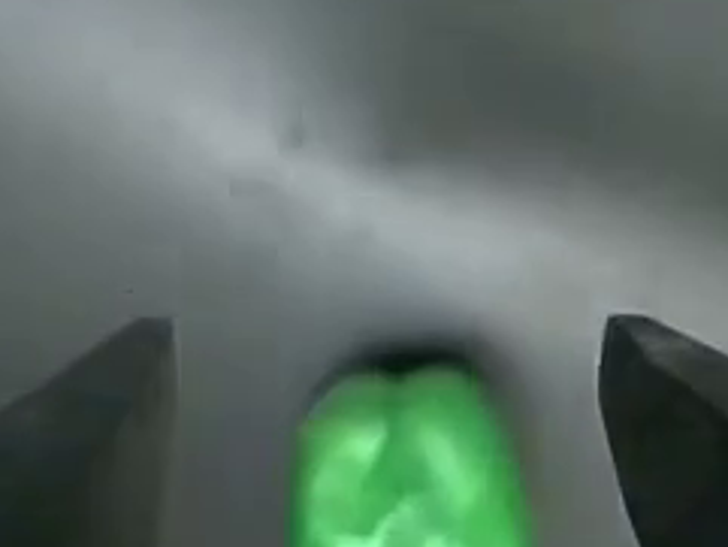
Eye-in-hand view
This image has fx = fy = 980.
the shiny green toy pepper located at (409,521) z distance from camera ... 0.277 meters
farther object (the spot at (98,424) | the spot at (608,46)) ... The spot at (608,46)
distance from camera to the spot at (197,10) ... 0.318 meters
